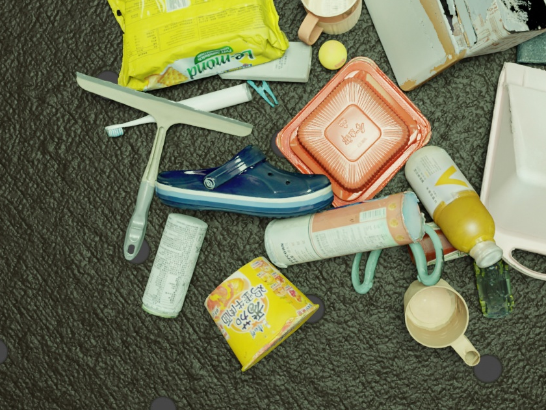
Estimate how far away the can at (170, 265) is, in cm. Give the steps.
Opposite edges: (189, 215), (158, 316)
Real span across the view ≈ 15.4 cm
Apparent span = √((189 - 158)² + (316 - 215)²) = 106 px
Focal length ≈ 600 px
Distance from the camera = focal length · real span / apparent span = 600 · 15.4 / 106 = 87.2 cm
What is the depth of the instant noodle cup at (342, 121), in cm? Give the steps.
Opposite edges: (391, 80), (300, 172)
Real span across the view ≈ 18.1 cm
Apparent span = √((391 - 300)² + (172 - 80)²) = 129 px
Distance from the camera = focal length · real span / apparent span = 600 · 18.1 / 129 = 84.2 cm
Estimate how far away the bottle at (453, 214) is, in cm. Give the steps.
Opposite edges: (417, 150), (495, 263)
Real span across the view ≈ 18.5 cm
Apparent span = √((495 - 417)² + (263 - 150)²) = 137 px
Distance from the camera = focal length · real span / apparent span = 600 · 18.5 / 137 = 81.0 cm
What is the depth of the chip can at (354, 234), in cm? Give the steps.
Opposite edges: (264, 247), (422, 216)
Real span across the view ≈ 21.8 cm
Apparent span = √((422 - 264)² + (247 - 216)²) = 161 px
Distance from the camera = focal length · real span / apparent span = 600 · 21.8 / 161 = 81.2 cm
